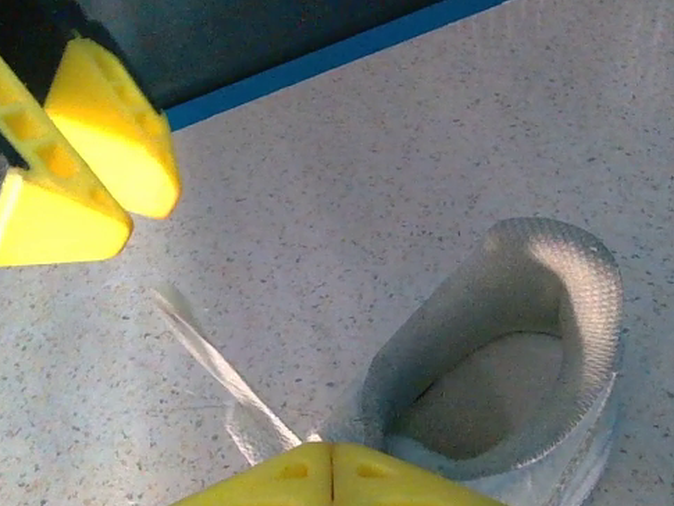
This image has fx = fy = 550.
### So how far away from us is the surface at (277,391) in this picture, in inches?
Its depth is about 11.6 inches.

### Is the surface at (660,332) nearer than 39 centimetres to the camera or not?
Yes.

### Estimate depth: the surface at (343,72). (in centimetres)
Roughly 49.0 centimetres.

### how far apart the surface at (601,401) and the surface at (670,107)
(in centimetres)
About 27.8 centimetres.

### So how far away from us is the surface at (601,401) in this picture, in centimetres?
Depth: 16.2 centimetres.

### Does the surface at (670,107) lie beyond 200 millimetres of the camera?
Yes.

